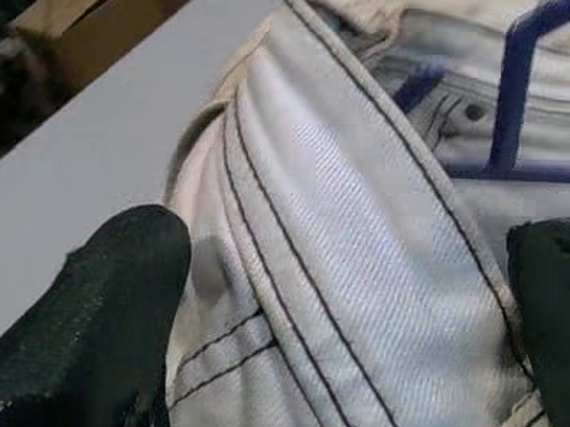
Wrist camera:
What is the true 3D distance from point <400, 318> to point <33, 147>? Round it. 48 centimeters
Q: distance between point <212, 398> and point <465, 331>? Round it. 4 centimeters
If you measured from the camera, how much farther would point <33, 147> be than point <168, 247>? Round it. 42 centimeters
What's the camera depth reading for point <465, 331>? Round it. 9 centimeters
Depth estimate for point <400, 318>, please. Round it. 9 centimeters
